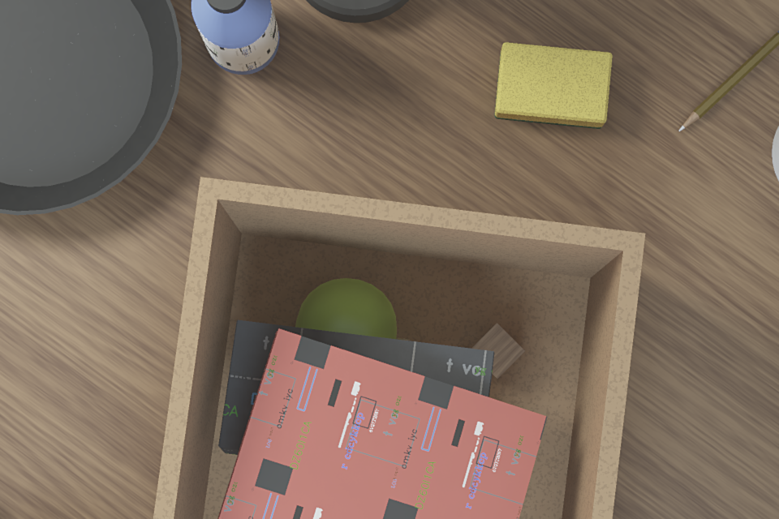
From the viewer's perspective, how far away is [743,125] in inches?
60.68

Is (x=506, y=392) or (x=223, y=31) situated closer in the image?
(x=223, y=31)

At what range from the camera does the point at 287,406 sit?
1.350 meters

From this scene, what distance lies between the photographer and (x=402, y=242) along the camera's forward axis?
4.718 feet

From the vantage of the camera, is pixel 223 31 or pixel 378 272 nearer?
pixel 223 31

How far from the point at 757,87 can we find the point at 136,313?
1.698 ft

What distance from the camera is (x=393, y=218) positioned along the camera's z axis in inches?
51.69

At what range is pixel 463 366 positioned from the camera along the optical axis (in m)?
1.396

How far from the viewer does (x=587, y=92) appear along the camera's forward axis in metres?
1.511

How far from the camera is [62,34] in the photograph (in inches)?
60.79

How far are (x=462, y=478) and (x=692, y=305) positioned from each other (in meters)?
0.274

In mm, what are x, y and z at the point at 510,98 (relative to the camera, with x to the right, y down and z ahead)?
(93, -124, 1511)

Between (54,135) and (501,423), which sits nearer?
(501,423)

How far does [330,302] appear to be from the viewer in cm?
144.9

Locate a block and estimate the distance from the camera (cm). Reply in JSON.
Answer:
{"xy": [501, 349], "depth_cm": 149.2}

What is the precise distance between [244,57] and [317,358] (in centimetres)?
25.8

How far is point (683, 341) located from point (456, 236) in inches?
10.31

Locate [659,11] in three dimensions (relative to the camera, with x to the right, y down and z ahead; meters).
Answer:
(0.213, -0.196, 1.550)
